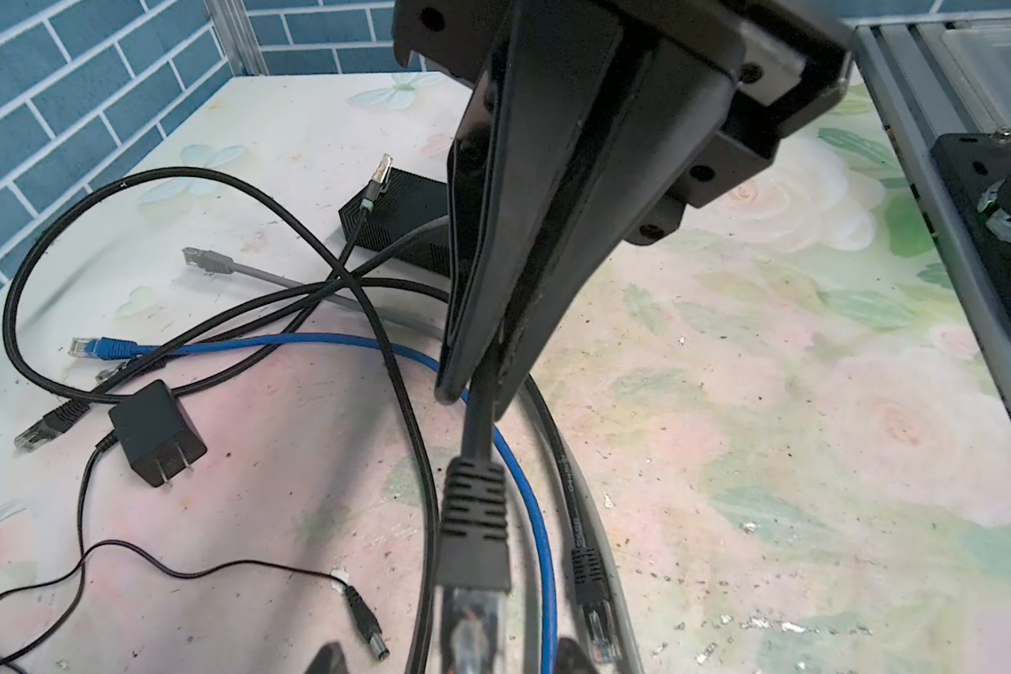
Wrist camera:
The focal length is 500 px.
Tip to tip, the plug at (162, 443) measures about 5.5 cm.
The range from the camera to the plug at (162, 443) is 28.2 cm.
